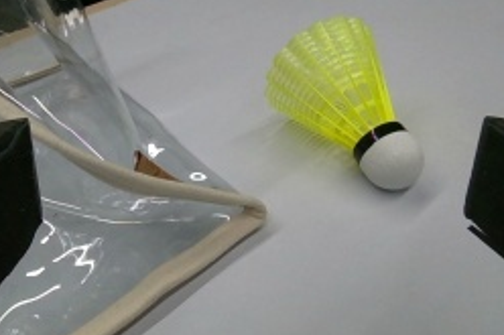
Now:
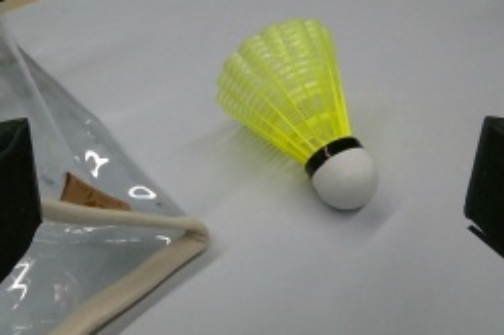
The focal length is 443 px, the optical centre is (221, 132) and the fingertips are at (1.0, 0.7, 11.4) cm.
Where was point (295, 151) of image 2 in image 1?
[343, 137]
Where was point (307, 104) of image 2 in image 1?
[354, 93]
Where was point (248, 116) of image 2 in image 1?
[297, 107]
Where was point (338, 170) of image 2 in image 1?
[386, 151]
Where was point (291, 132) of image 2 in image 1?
[339, 119]
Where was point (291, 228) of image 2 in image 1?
[342, 207]
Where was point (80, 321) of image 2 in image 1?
[147, 289]
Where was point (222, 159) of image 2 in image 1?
[271, 150]
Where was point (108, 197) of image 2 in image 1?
[172, 177]
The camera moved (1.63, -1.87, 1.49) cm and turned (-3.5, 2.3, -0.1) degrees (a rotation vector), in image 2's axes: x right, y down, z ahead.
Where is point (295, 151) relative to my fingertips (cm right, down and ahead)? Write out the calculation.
In image 1: (343, 137)
Lens distortion: small
Without the rotation = (343, 137) rotated by (3.5, -2.3, 0.1) degrees = (324, 110)
Parallax in y = 110 − 151 = -41 px
Pixels from centre = 110 − 132 = -22 px
Depth = (focal length × move down − pixels from centre × move ahead) / parallax = (443 × (-1.87) − (-22) × 1.49) / (-41) = (-828.41 − (-32.78)) / (-41) = -795.63 / (-41) = 19.4 cm
Right of the camera = (x − centre x) × depth / focal length = (295 − 221) × 19.4 / 443 = 3.2 cm
Down from the camera = (y − centre y) × depth / focal length = (151 − 132) × 19.4 / 443 = 0.8 cm
Offset = (right, down, depth) − fingertips = (3.2, 0.8, 19.4) − (1.0, 0.7, 11.4) = (2.2, 0.1, 8.0) cm
Between the fingers? no
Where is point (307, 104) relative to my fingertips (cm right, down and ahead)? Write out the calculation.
In image 1: (354, 93)
Lens distortion: small
Without the rotation = (354, 93) rotated by (3.5, -2.3, 0.1) degrees = (336, 66)
Parallax in y = 66 − 104 = -38 px
Pixels from centre = 66 − 132 = -66 px
Depth = (focal length × move down − pixels from centre × move ahead) / parallax = (443 × (-1.87) − (-66) × 1.49) / (-38) = (-828.41 − (-98.34)) / (-38) = -730.07 / (-38) = 19.2 cm
Right of the camera = (x − centre x) × depth / focal length = (307 − 221) × 19.2 / 443 = 3.7 cm
Down from the camera = (y − centre y) × depth / focal length = (104 − 132) × 19.2 / 443 = -1.2 cm
Offset = (right, down, depth) − fingertips = (3.7, -1.2, 19.2) − (1.0, 0.7, 11.4) = (2.7, -1.9, 7.8) cm
Between the fingers? no
